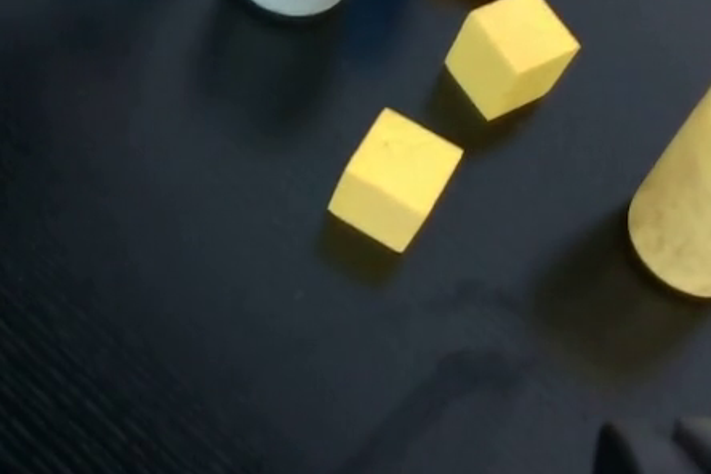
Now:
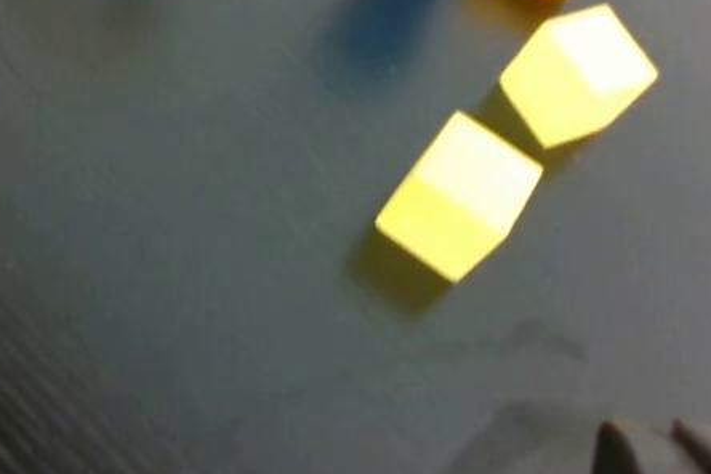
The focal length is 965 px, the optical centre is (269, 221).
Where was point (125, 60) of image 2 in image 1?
[106, 92]
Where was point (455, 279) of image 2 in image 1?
[400, 250]
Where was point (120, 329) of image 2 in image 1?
[111, 322]
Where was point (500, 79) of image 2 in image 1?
[445, 61]
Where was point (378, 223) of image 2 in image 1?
[330, 210]
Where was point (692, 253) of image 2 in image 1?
[629, 202]
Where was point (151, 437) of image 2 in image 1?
[139, 408]
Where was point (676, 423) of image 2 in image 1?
[605, 357]
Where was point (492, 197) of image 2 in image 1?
[415, 182]
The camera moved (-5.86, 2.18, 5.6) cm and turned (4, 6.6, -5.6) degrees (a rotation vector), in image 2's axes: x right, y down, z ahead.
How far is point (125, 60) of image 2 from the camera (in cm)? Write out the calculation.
Match in image 1: (106, 92)
Lens distortion: small
Corrected for the turn = (106, 92) rotated by (-4, -6.6, 5.6) degrees = (1, 137)
Parallax in x = 1 − 125 = -124 px
Pixels from centre = 1 − 269 = -268 px
Depth = (focal length × move right − pixels from centre × move ahead) / parallax = (965 × (-5.86) − (-268) × 5.6) / (-124) = (-5654.9 − (-1500.8)) / (-124) = -4154.1 / (-124) = 33.5 cm
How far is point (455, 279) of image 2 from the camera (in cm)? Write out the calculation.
Match in image 1: (400, 250)
Lens distortion: small
Corrected for the turn = (400, 250) rotated by (-4, -6.6, 5.6) degrees = (282, 324)
Parallax in x = 282 − 455 = -173 px
Pixels from centre = 282 − 269 = 13 px
Depth = (focal length × move right − pixels from centre × move ahead) / parallax = (965 × (-5.86) − 13 × 5.6) / (-173) = (-5654.9 − 72.8) / (-173) = -5727.7 / (-173) = 33.1 cm
